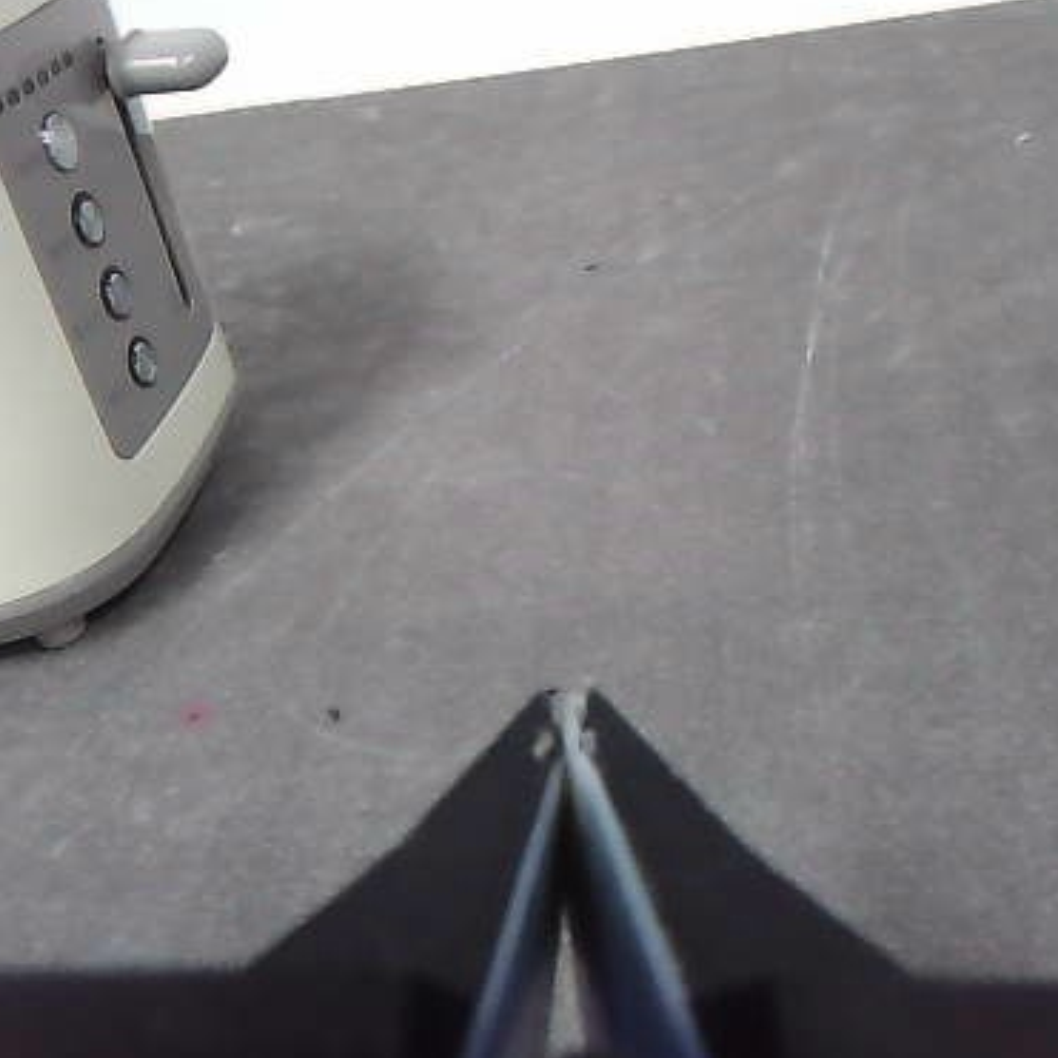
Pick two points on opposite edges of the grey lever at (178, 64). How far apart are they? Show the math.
Actual span: about 3.1 cm
Endpoints: (106, 64), (226, 64)
Span in the image = 226 - 106 = 120 px
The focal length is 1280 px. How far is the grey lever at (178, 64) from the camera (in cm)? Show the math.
Distance from the camera = focal length * actual span / span in the image = 1280 * 3.1 / 120 = 33.1 cm
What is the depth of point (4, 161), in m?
0.30
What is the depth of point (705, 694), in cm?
30.8
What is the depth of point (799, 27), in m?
0.73
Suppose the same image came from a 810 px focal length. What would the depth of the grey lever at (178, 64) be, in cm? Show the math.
Distance from the camera = focal length * actual span / span in the image = 810 * 3.1 / 120 = 20.9 cm
